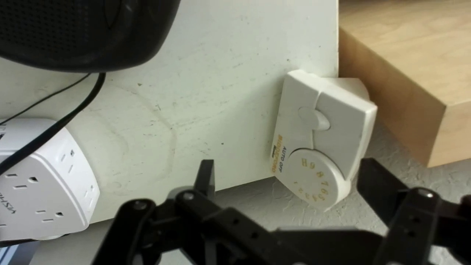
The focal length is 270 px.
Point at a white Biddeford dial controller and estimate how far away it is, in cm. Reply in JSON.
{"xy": [325, 140], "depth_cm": 20.2}
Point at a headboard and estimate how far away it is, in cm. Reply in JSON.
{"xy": [434, 62], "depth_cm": 17.6}
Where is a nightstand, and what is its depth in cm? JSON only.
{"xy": [221, 92], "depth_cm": 22.1}
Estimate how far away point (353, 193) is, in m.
0.31
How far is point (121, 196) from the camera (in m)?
0.29
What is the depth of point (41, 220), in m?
0.23
